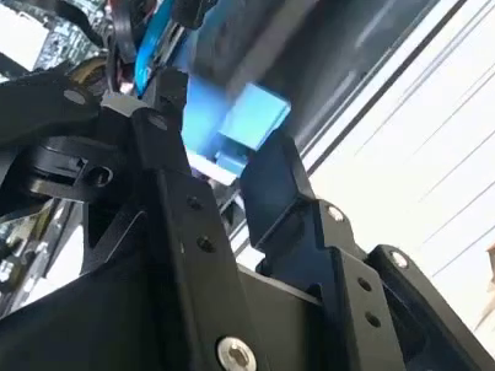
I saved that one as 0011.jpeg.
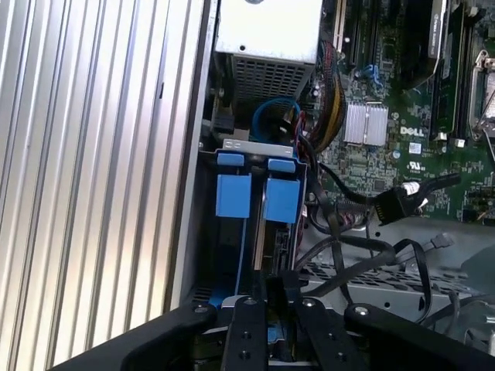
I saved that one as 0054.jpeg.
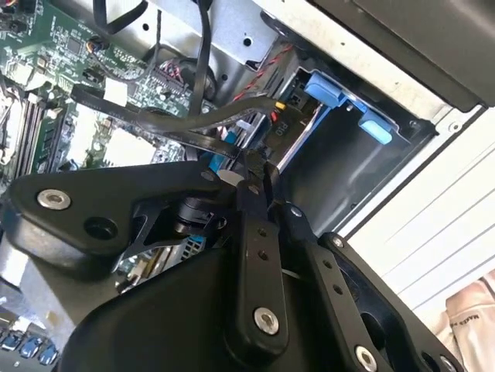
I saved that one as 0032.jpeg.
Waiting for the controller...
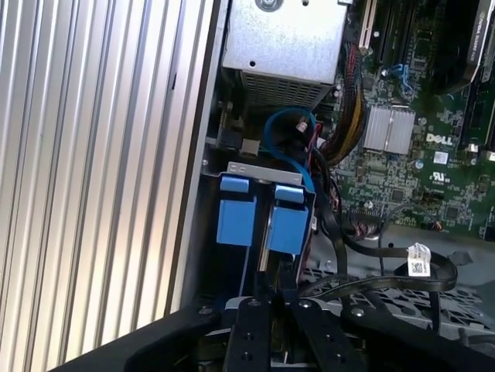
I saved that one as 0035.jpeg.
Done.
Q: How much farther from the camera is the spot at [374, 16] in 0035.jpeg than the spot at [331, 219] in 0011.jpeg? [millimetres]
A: 171mm
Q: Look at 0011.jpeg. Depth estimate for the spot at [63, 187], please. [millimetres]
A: 99mm
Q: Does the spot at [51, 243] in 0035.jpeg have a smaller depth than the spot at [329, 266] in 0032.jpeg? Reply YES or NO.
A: NO
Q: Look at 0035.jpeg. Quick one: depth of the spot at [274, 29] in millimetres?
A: 165mm
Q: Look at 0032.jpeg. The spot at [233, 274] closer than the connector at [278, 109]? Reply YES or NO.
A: YES
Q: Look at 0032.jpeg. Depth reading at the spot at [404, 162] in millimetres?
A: 148mm
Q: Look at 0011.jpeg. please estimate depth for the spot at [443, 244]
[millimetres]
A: 472mm
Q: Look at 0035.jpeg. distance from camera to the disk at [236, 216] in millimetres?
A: 181mm
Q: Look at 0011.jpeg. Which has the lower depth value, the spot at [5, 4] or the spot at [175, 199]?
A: the spot at [175, 199]
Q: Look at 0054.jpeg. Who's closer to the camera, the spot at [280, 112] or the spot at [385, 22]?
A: the spot at [280, 112]
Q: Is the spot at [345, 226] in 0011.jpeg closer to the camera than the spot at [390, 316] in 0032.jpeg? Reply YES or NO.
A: NO
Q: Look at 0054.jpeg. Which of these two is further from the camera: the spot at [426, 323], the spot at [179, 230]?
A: the spot at [426, 323]
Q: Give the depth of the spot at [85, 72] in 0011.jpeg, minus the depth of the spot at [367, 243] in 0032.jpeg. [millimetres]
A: -123mm
